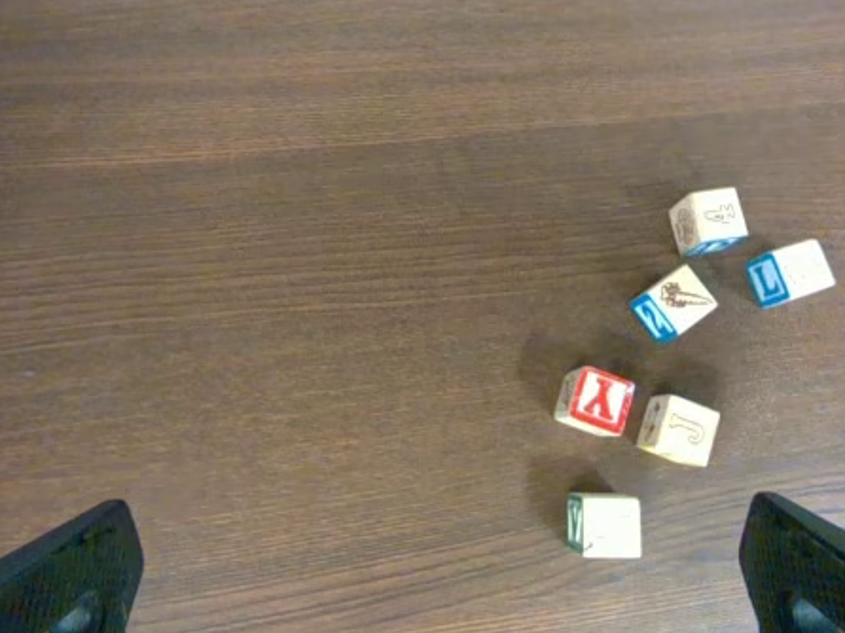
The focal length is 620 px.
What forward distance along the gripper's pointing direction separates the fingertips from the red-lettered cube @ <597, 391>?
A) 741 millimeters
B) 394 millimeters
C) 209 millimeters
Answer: C
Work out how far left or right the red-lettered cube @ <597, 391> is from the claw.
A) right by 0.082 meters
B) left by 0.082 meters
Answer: A
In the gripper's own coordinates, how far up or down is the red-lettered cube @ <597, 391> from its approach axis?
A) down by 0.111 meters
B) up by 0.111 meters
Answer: A
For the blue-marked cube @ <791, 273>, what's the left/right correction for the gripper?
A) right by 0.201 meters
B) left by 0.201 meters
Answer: A
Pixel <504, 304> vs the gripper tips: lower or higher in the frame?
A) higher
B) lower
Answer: A
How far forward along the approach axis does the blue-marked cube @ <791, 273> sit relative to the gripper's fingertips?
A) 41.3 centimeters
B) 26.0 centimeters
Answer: B
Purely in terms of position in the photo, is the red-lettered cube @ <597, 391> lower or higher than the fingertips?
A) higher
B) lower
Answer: A
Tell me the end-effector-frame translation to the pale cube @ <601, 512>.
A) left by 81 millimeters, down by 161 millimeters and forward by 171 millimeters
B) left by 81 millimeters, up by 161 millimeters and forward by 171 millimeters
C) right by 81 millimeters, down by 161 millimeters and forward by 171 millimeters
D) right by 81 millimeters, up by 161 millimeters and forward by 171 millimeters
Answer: C
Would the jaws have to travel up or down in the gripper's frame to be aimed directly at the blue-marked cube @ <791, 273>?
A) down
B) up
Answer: A
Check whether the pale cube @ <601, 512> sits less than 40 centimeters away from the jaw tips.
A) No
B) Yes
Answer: B
